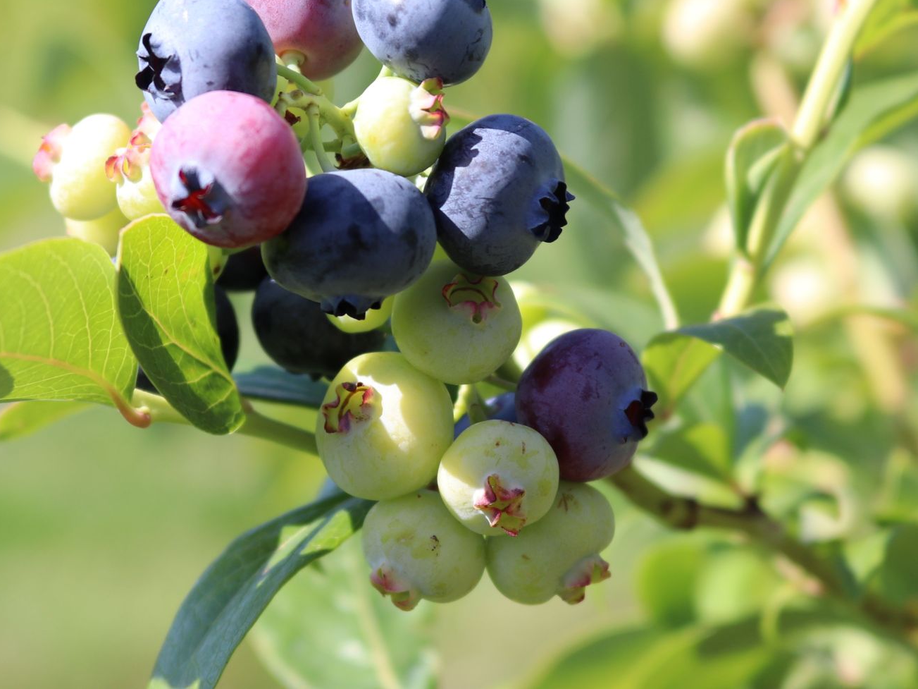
The spot at <80, 376> and the pale green unripe berry at <383, 427> sit about 30 mm from each other.
From where the picture was taken, the dark purple blueberry at <353, 240> is about 139 mm away.
The distance between the lens and the pale green unripe berry at <383, 427> is 151 mm.
The distance separating the spot at <277, 311> and the cluster of blueberries at <377, 255> is roughly 30 mm.
In camera coordinates, the green leaf at <175, 321> has a depth of 156 mm.
In camera coordinates, the cluster of blueberries at <377, 255> has a depth of 140 mm.
